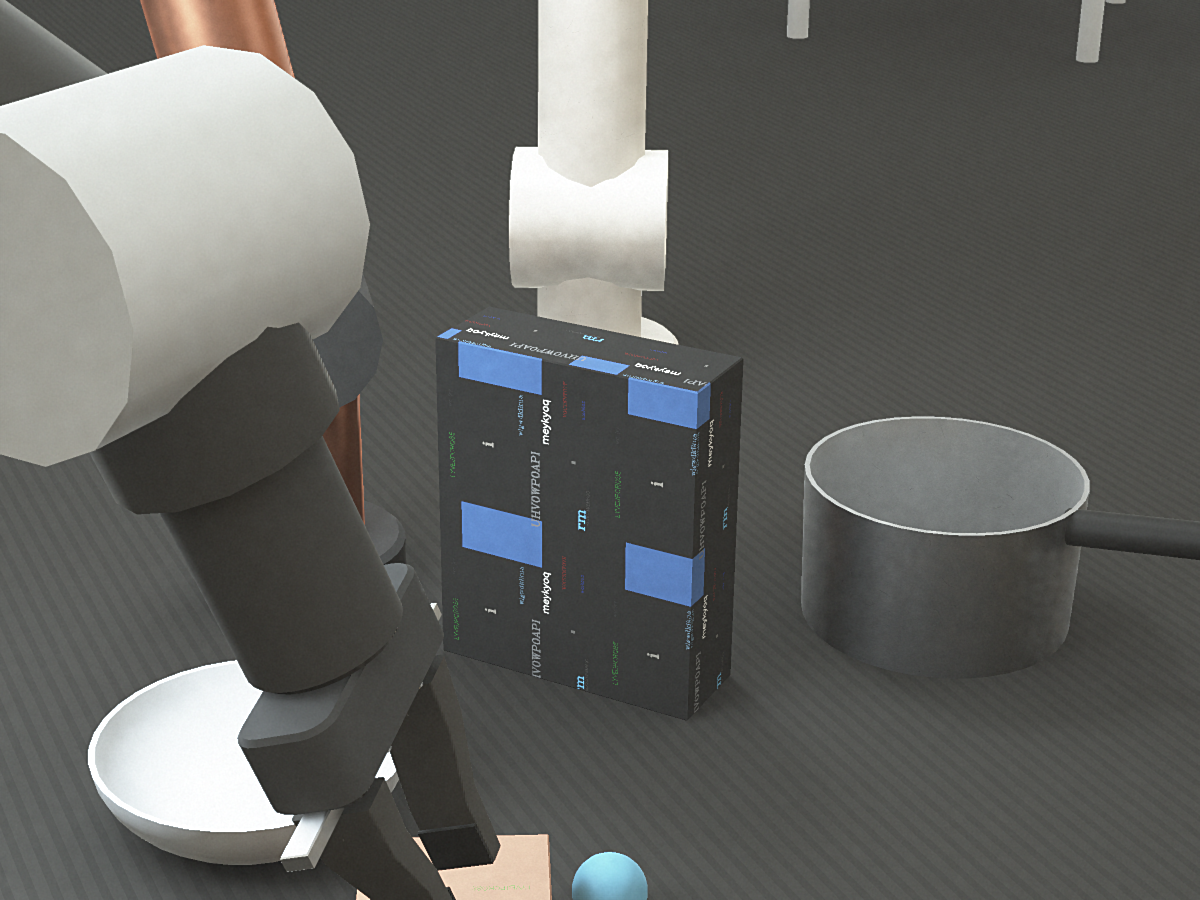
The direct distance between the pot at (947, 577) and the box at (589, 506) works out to 0.21 meters.
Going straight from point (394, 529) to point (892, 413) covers 0.45 meters.
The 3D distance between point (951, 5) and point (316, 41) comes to 0.91 meters.
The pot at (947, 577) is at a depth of 1.16 meters.
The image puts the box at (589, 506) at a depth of 1.12 meters.
